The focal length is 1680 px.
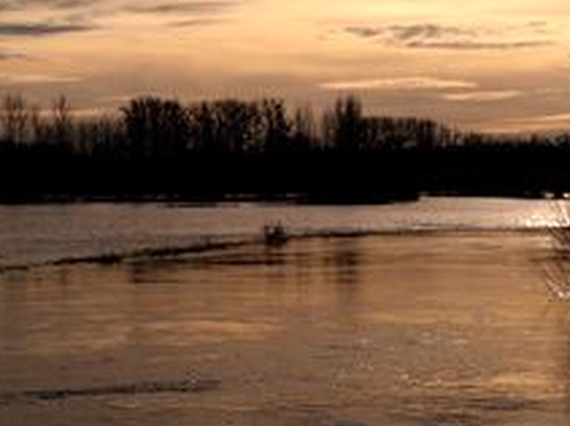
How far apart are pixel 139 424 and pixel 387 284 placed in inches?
848

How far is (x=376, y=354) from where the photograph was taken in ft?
82.6

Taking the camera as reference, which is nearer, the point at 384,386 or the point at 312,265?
the point at 384,386

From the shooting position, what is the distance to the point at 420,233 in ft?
231

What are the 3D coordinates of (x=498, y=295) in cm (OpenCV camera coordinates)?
(459, 177, 3676)

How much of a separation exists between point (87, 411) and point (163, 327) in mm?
9358

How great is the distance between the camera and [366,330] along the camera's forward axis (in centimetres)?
2880

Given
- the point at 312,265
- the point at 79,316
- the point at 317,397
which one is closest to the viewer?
the point at 317,397

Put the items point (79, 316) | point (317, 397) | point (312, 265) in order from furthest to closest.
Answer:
point (312, 265), point (79, 316), point (317, 397)

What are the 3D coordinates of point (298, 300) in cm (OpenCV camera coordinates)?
(27, 181, 3486)

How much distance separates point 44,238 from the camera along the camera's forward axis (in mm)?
62030

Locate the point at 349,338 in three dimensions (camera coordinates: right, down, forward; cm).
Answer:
(104, 204, 2751)

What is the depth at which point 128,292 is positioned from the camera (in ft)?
120

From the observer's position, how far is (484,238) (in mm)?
65663

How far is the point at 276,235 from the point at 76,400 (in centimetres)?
4157

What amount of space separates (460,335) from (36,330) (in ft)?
23.3

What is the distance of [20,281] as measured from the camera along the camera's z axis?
39709 mm

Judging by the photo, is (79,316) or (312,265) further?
(312,265)

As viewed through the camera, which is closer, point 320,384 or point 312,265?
point 320,384

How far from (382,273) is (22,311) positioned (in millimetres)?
14118

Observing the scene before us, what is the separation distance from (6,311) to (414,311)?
779 centimetres

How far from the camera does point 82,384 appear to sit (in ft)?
71.2

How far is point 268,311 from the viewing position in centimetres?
3237
